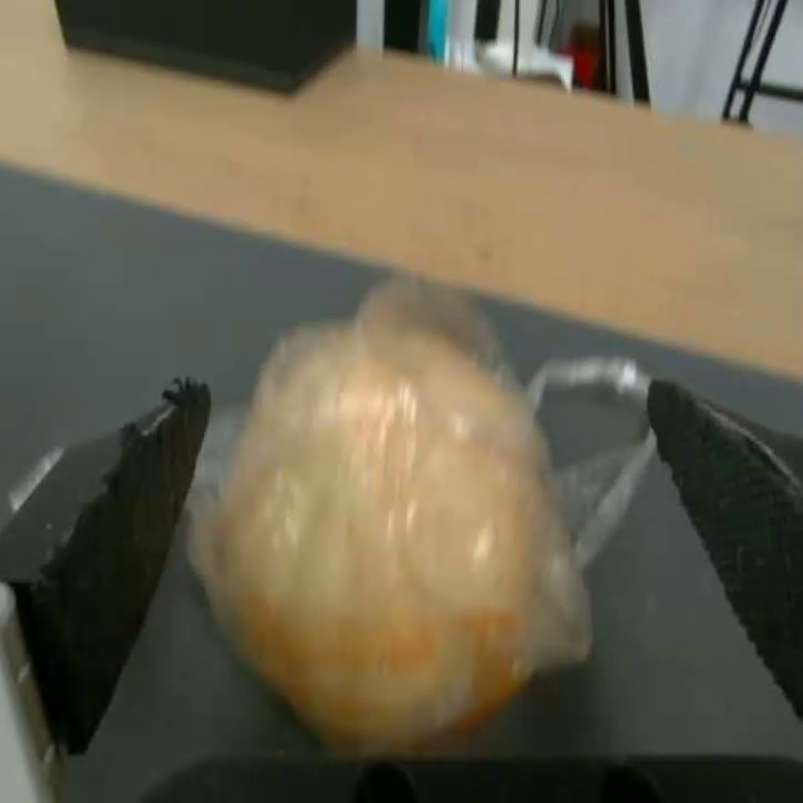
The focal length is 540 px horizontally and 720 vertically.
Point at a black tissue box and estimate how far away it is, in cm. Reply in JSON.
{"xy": [267, 42], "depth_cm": 38.4}
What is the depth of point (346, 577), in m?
0.11
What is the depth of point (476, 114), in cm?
39.0
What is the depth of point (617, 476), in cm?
18.5
